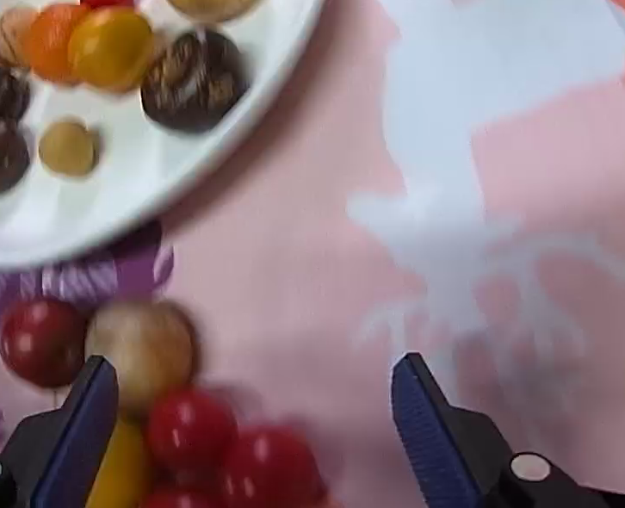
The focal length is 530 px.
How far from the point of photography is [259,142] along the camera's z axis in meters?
0.208

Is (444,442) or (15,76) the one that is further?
(15,76)

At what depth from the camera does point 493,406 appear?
15.2 cm

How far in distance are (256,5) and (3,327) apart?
0.588 ft

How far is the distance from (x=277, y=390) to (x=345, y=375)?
0.96 inches

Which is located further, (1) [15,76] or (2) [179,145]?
(1) [15,76]

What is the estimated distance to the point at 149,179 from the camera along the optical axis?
8.42 inches

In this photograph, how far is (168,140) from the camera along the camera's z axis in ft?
0.713

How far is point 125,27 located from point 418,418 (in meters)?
0.195

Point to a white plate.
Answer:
(91, 219)

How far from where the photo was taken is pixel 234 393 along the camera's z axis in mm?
181

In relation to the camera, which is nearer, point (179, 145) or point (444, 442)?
point (444, 442)

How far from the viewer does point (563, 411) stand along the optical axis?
0.472 ft

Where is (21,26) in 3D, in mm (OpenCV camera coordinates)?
(-162, -129, 247)

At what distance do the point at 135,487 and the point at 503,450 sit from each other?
0.398ft

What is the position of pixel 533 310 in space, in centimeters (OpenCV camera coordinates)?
(6.9, 1.8, 15.5)

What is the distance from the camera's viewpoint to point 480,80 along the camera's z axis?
7.16 inches

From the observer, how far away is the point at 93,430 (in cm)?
9.9
